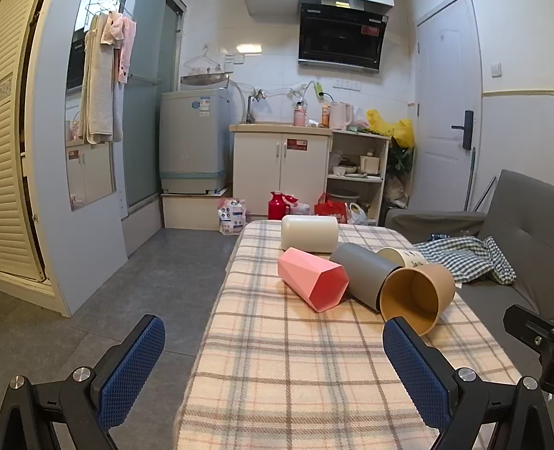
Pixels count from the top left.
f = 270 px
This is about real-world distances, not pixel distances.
Operator: How far is the spot at <118, 292> to the spot at <244, 351>?
Robot: 3.9 ft
Operator: Looking at this photo, is the spot at <118, 292> farther from the camera than the spot at <122, 240>? Answer yes or no.
Robot: no
Operator: From the camera, how far is the spot at <218, 173>?
Robot: 6.2 ft
